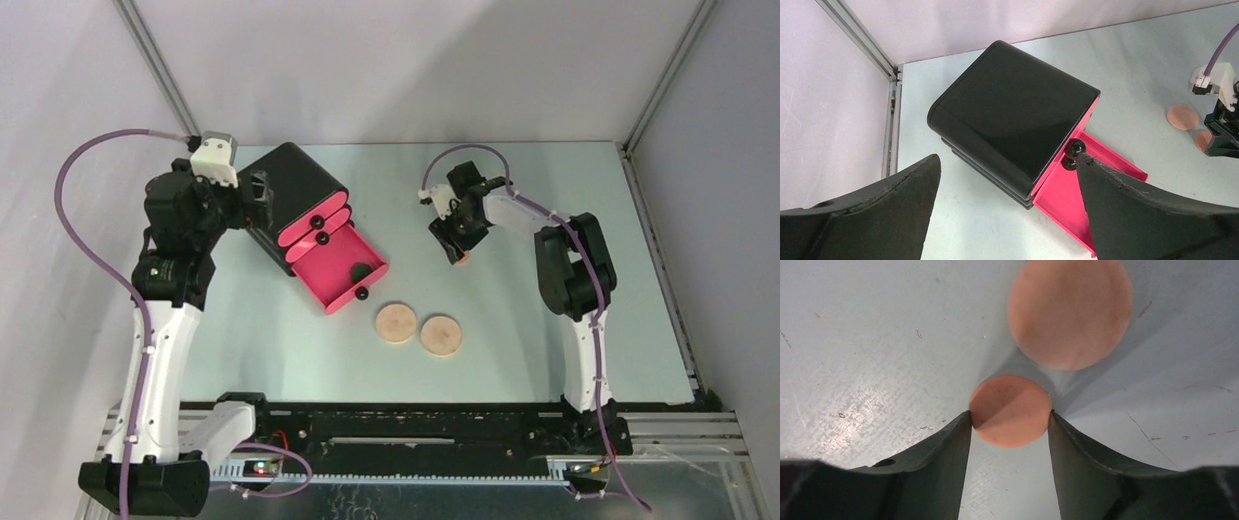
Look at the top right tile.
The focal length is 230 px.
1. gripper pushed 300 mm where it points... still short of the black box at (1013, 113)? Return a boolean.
false
